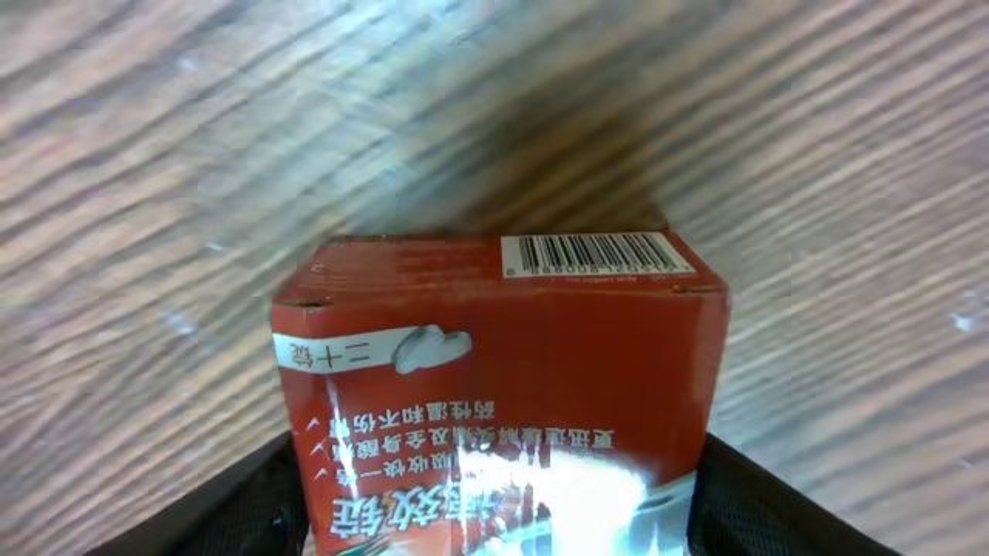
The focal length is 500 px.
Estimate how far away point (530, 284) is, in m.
0.072
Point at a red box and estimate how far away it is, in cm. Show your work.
Pixel: (502, 371)
Edges: (285, 393), (713, 393)
Apparent span = 713 − 285 = 428 px
True span ≈ 6.4 cm
Depth = focal length × true span ÷ apparent span = 500 × 6.4 ÷ 428 = 7.5 cm
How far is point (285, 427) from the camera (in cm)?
11.8
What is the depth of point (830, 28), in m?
0.088
